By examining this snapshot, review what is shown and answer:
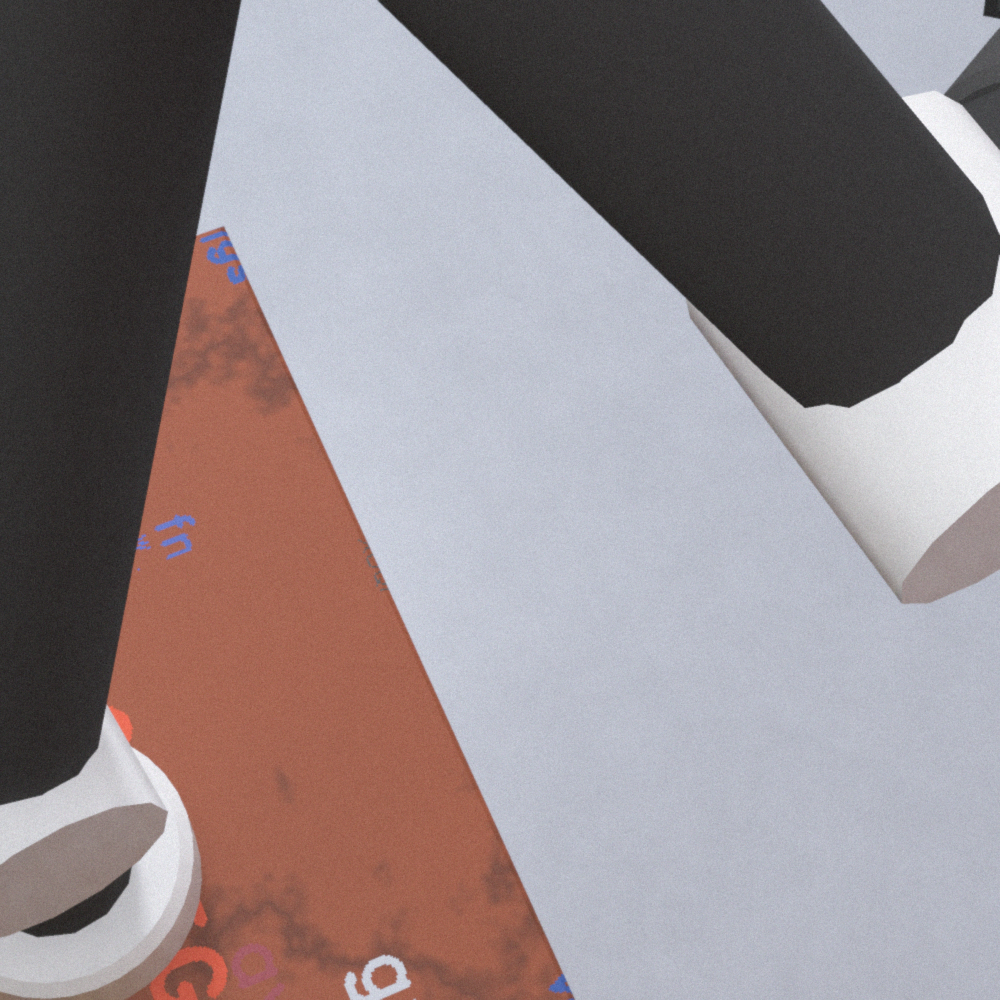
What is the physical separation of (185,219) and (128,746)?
9.96 inches

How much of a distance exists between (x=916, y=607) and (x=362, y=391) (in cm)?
47.5

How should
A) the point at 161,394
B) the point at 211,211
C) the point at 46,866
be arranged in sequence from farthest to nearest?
the point at 211,211 → the point at 46,866 → the point at 161,394

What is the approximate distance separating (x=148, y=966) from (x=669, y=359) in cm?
116.3

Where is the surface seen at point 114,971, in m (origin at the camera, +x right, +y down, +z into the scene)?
(-0.121, 0.148, 0.687)

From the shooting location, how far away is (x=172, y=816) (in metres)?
0.71

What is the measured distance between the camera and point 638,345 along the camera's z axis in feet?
5.94

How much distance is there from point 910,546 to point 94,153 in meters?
0.16

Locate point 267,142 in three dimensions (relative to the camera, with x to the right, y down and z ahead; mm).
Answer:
(-199, -307, 1883)

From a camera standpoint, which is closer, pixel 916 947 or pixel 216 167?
pixel 916 947

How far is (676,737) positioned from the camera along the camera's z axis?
5.470 ft

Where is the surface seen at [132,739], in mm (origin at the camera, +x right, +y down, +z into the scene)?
(-126, 82, 754)

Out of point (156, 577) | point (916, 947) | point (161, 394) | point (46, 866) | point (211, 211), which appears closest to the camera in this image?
point (161, 394)

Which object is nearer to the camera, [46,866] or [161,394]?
[161,394]

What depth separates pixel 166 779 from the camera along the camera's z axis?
71.6 cm

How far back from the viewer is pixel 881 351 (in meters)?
0.39

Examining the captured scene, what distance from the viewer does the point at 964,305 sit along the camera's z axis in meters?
0.39

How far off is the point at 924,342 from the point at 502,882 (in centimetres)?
38.9

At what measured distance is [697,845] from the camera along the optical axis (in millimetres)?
1632

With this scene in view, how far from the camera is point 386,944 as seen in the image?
72.7 cm

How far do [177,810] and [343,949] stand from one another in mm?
73

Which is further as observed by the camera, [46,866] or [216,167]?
[216,167]

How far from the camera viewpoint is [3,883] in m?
0.58
